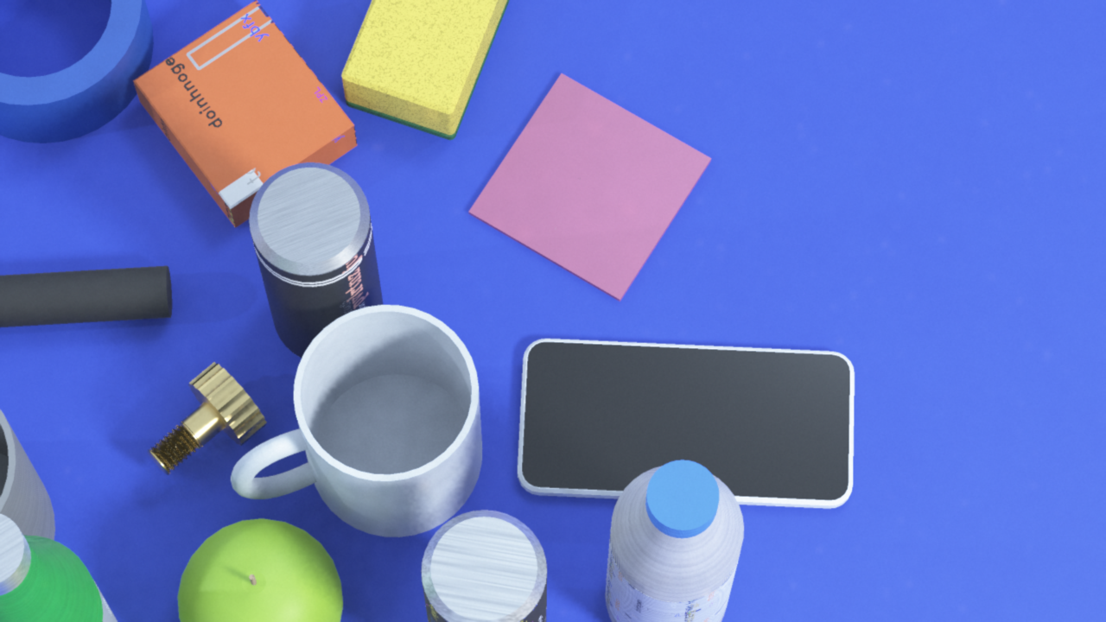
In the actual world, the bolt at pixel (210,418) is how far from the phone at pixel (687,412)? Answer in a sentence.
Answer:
The distance is about 0.22 m.
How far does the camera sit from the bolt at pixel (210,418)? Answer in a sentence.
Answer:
That's 1.41 m.
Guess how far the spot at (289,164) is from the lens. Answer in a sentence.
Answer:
The camera is 1.45 m from the spot at (289,164).
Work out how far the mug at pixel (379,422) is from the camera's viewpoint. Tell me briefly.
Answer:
Roughly 1.44 m from the viewpoint.
